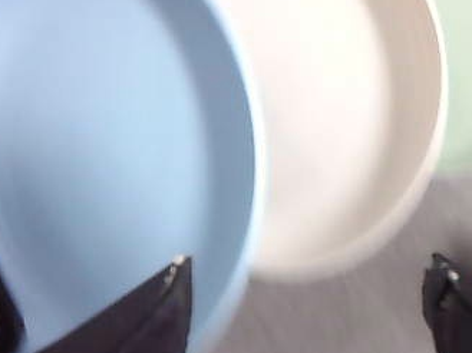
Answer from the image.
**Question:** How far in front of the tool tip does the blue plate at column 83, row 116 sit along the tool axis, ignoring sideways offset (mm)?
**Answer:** Approx. 180 millimeters

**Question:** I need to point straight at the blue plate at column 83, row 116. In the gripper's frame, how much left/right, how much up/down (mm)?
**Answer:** Left: 107 millimeters, down: 24 millimeters

